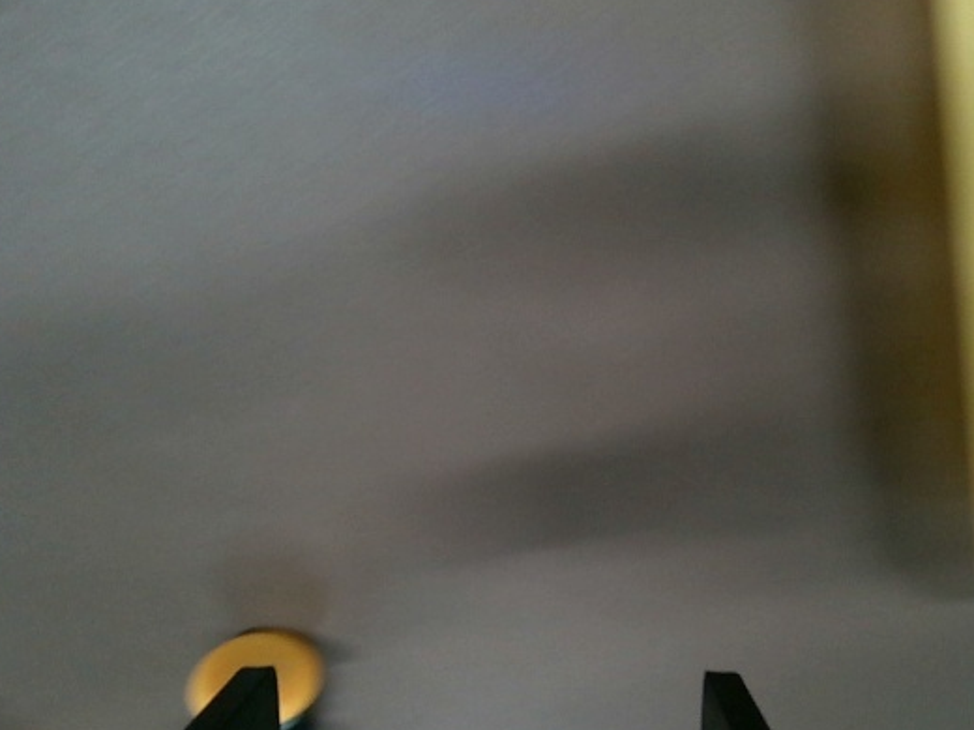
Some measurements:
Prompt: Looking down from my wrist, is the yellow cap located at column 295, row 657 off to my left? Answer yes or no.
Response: Yes

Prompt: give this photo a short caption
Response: a gripper above a grey surface with a round yellow-topped object near one finger.

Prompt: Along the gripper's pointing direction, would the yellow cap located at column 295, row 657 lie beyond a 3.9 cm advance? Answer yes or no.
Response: Yes

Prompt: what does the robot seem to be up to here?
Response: the gripper seems to be moving over a grey surface, maybe to pick up the small round thing by its left finger.

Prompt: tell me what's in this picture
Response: a blurry view of a plain grey surface with a round yellow-orange object at the lower left, a yellow edge of something along the right, and two dark gripper tips at the bottom.

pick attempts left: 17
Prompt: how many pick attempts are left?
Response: there are 17 pick attempts left.

